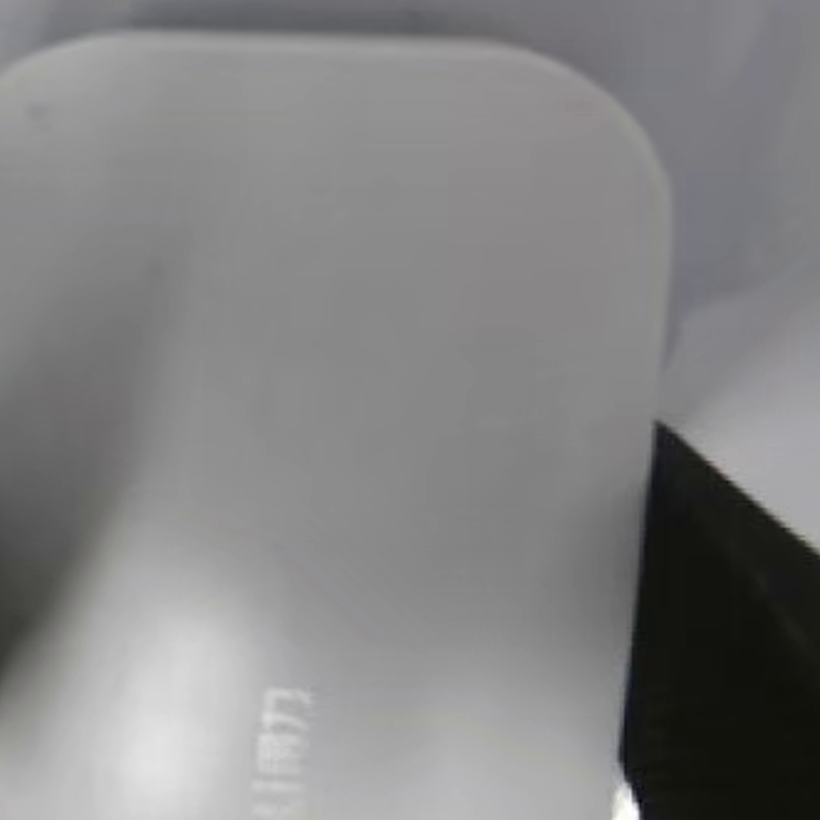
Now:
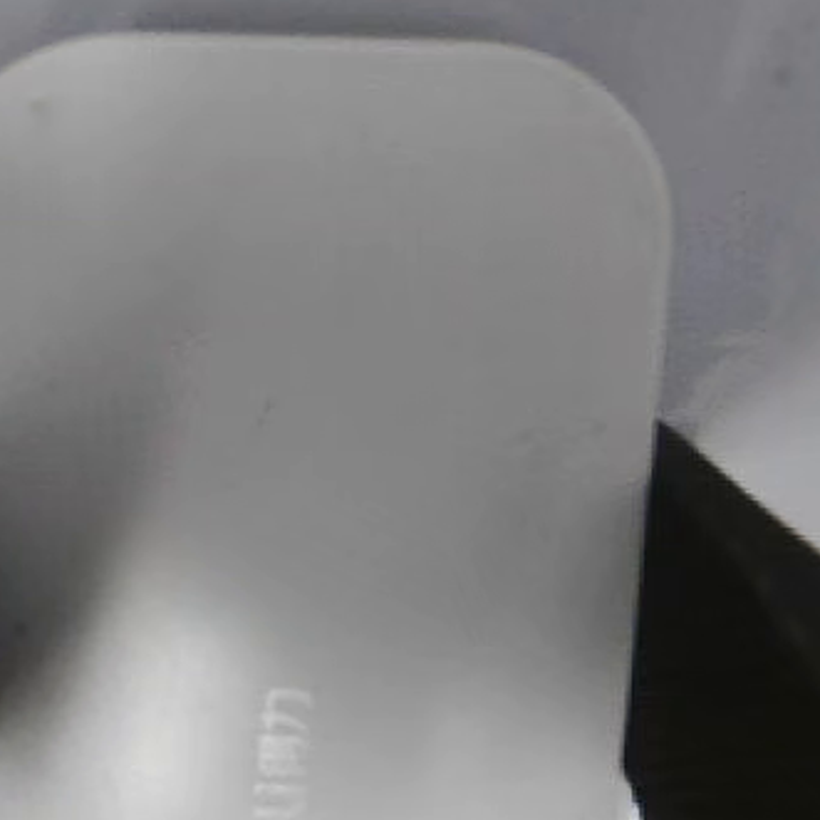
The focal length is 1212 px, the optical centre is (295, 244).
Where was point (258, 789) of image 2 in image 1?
moved
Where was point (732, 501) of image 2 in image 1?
on the gripper
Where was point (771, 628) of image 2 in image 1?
on the gripper
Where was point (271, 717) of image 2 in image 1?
moved
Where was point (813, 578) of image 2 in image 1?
on the gripper
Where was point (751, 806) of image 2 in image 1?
on the gripper
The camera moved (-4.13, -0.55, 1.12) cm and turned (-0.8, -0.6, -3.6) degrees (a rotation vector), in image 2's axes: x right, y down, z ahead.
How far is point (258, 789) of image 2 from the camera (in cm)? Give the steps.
Match in image 1: it moved, so can't triangulate
Depth ≈ 10.6 cm
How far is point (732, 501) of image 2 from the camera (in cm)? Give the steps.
Match in image 1: it moves with the camera, so can't triangulate
Depth ≈ 10.0 cm
